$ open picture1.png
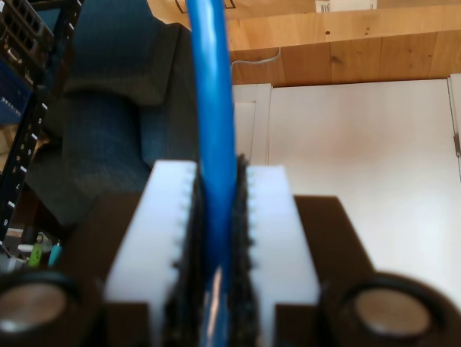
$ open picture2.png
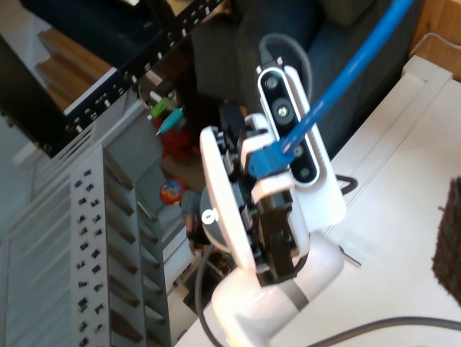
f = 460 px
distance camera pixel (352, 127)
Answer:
197 centimeters
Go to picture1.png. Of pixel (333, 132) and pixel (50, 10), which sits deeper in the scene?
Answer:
pixel (333, 132)
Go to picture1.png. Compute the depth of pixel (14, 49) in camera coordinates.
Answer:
53 centimeters
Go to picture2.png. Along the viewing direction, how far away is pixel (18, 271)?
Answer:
374 centimeters
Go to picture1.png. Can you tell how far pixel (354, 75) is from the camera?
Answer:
209 centimeters
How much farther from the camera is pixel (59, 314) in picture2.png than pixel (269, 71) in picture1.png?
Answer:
138 centimeters
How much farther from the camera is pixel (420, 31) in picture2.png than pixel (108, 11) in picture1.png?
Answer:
71 centimeters
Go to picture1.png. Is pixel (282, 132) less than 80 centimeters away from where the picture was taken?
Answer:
nope
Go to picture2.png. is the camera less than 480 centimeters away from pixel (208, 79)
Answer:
yep
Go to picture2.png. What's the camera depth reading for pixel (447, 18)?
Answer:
192 centimeters
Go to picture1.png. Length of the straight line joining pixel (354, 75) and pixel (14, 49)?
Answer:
178 centimeters
